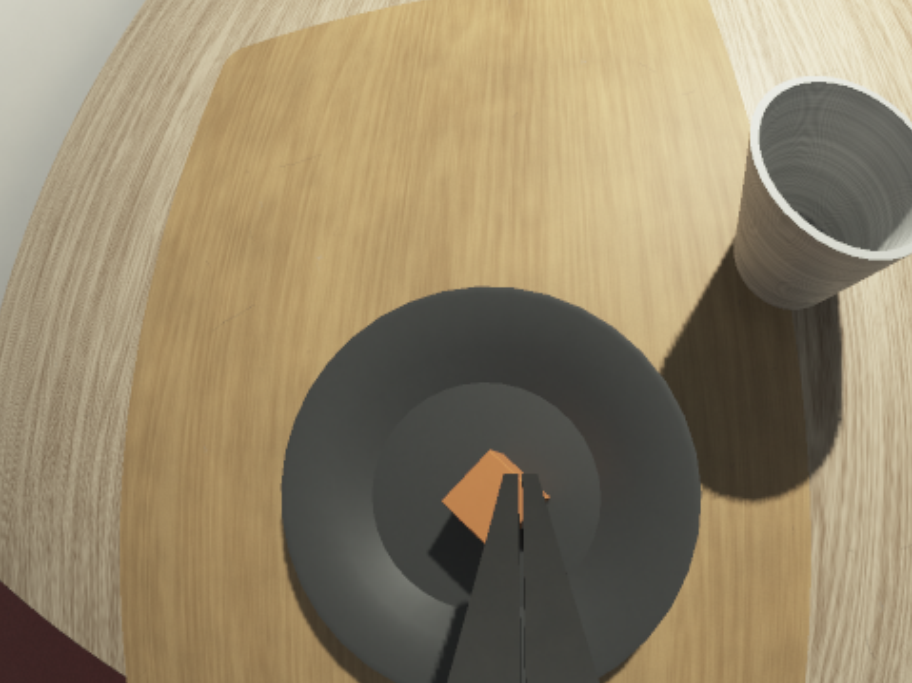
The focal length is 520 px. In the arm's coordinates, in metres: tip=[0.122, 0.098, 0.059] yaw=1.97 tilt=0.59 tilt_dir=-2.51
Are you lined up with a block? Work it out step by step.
Block: pixel (482, 493)
Going straight down, the gripper lands at: (532, 489)
Error right in the image ≈ -0.018 m
Error up in the image ≈ -0.001 m
Image right, in the arm's axes = (cos(yaw), sin(yaw)) = (cos(1.97), sin(1.97)) = (-0.389, 0.921)
Image up, in the arm's axes = (-sin(yaw), cos(yaw)) = (-0.921, -0.389)
Move = error right * image right + error up * image up = -0.018 * (-0.389, 0.921) + (-0.001) * (-0.921, -0.389) = (0.008, -0.016) m
Goal = tip + move = (0.122, 0.098) + (0.008, -0.016) = (0.130, 0.082) m
Distance to move = sqrt(0.008^2 + (-0.016)^2) = 0.018 m
Lined up (within 0.02 m)? 0.018 < 0.02, so yes
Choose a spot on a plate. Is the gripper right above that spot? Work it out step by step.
Plate: pixel (436, 427)
Going straight down, the gripper lands at: (532, 489)
Error right in the image ≈ -0.042 m
Error up in the image ≈ 0.026 m
Image right, in the arm's axes = (cos(yaw), sin(yaw)) = (cos(1.97), sin(1.97)) = (-0.389, 0.921)
Image up, in the arm's axes = (-sin(yaw), cos(yaw)) = (-0.921, -0.389)
Move = error right * image right + error up * image up = -0.042 * (-0.389, 0.921) + 0.026 * (-0.921, -0.389) = (-0.008, -0.049) m
Goal = tip + move = (0.122, 0.098) + (-0.008, -0.049) = (0.114, 0.049) m
Distance to move = sqrt((-0.008)^2 + (-0.049)^2) = 0.050 m
Lined up (within 0.02 m)? 0.050 >= 0.02, so no
